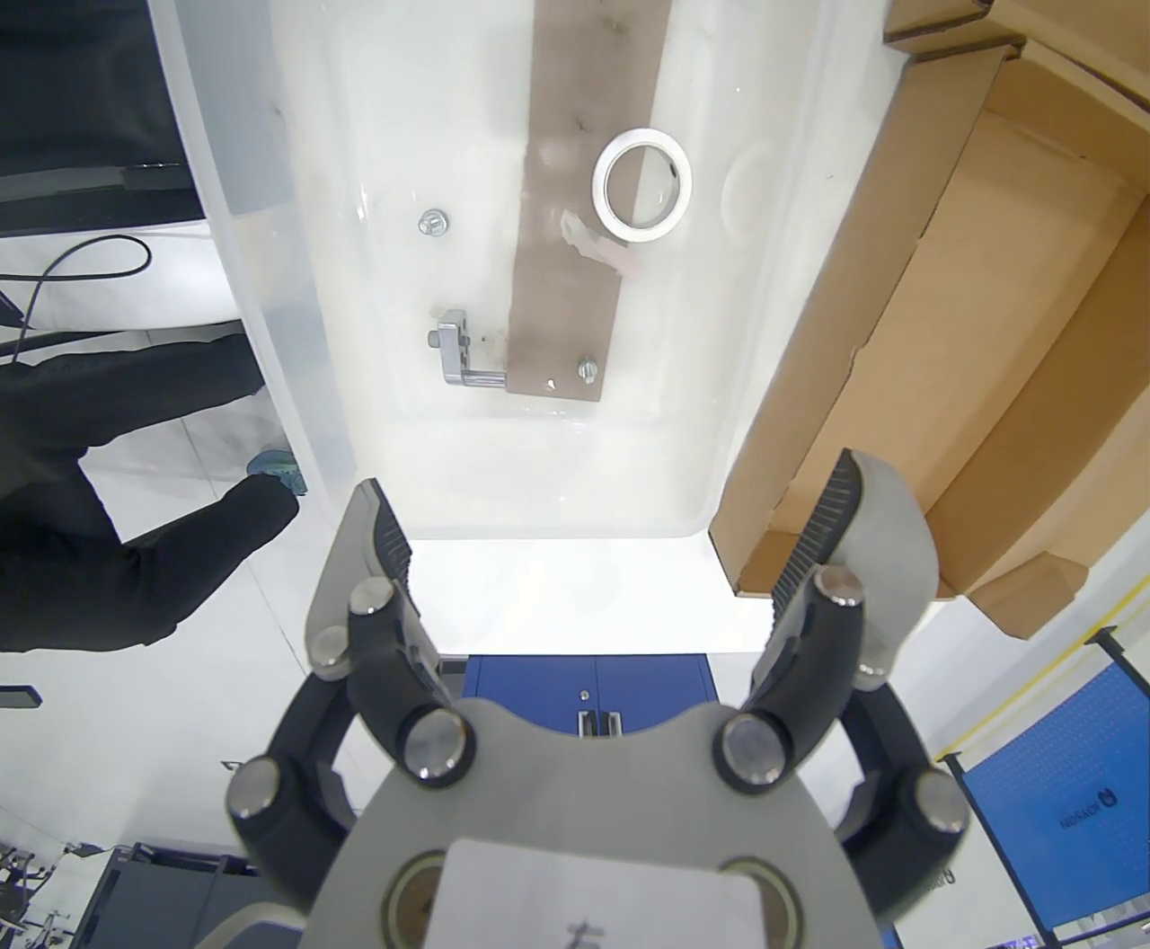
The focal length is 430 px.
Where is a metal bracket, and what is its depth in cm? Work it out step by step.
Location: (458, 358)
Edge pixels: (438, 321), (482, 387)
Size in pixels = sqrt((482 - 438)**2 + (387 - 321)**2) = 79 px
Real size ~ 4.5 cm
Depth = focal length * real size / size in pixels = 430 * 4.5 / 79 = 24.5 cm
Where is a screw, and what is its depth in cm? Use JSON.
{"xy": [587, 368], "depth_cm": 26.8}
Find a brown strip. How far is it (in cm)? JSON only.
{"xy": [581, 178], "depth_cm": 21.3}
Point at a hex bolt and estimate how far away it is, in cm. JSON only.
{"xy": [434, 220], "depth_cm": 20.9}
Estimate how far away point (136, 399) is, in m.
0.586
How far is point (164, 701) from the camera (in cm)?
175.2
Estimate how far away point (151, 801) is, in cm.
239.9
